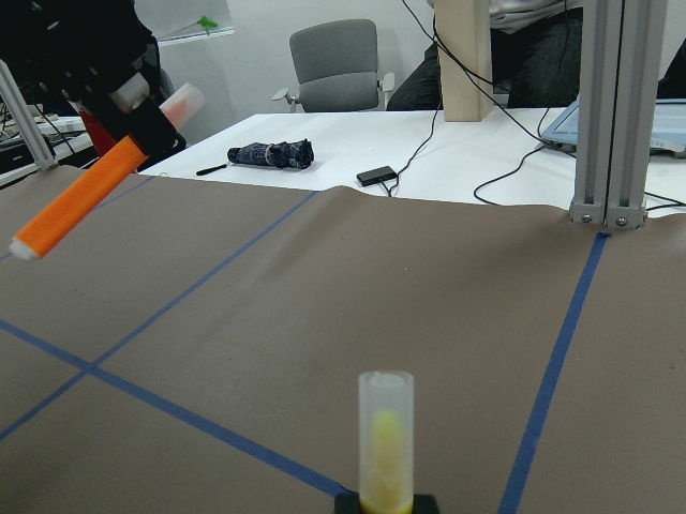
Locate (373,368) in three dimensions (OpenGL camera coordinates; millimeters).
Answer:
(25, -95, -414)

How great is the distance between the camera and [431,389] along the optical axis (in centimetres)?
38.3

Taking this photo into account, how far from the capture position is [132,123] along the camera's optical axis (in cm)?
25.4

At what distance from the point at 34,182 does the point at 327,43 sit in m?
1.726

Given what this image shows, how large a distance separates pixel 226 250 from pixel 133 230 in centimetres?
20.8

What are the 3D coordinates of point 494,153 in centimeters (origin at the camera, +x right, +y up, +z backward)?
(30.9, 20.7, -100.9)

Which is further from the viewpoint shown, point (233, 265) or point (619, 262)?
point (233, 265)

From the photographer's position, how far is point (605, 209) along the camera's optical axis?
0.509 meters

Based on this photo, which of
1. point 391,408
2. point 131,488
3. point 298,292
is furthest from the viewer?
point 298,292

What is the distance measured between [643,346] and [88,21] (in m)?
0.415

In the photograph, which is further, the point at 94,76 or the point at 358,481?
the point at 358,481

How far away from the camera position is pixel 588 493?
0.292 metres

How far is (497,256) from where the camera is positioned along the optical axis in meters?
0.515

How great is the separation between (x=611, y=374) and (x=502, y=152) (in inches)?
28.41

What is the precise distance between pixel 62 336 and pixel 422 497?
1.739 feet

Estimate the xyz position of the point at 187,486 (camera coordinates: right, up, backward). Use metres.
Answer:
(-0.111, -0.165, -0.351)

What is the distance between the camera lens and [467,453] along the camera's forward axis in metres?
0.330

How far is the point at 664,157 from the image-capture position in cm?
84.6

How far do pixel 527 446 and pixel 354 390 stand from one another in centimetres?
13.5

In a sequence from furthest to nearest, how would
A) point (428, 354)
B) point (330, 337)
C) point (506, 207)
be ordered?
point (506, 207), point (330, 337), point (428, 354)

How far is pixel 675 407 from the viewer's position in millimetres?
328

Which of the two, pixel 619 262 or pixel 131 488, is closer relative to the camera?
pixel 131 488

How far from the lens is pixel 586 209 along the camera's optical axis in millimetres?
516
